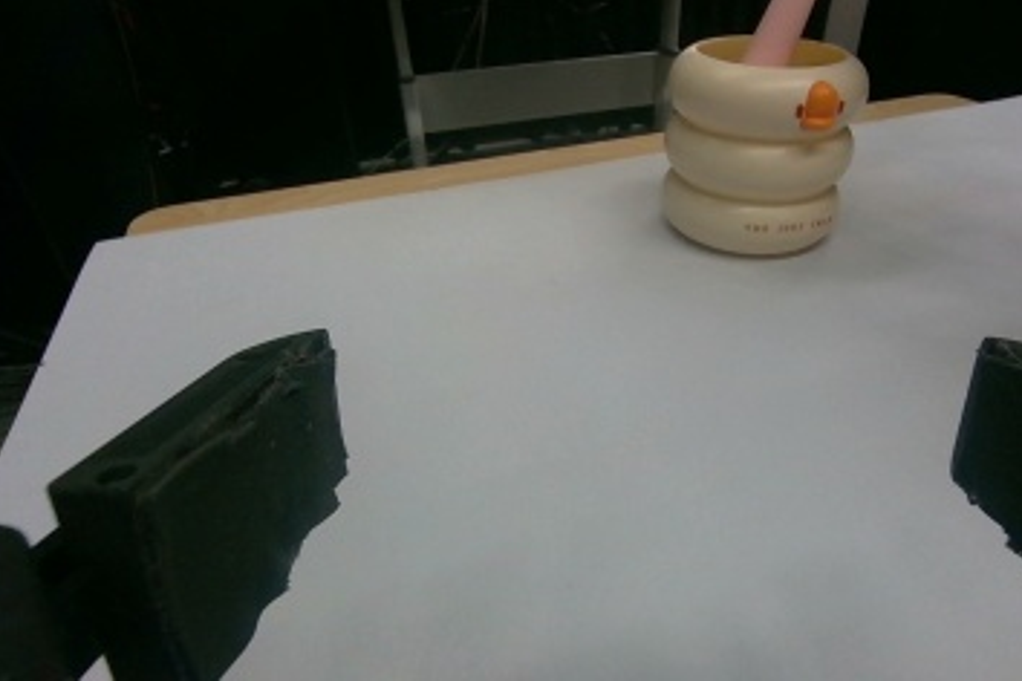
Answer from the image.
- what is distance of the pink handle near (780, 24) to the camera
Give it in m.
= 0.33
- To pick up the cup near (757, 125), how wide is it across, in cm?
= 10
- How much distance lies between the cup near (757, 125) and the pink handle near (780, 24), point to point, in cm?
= 7
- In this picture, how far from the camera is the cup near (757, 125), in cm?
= 30
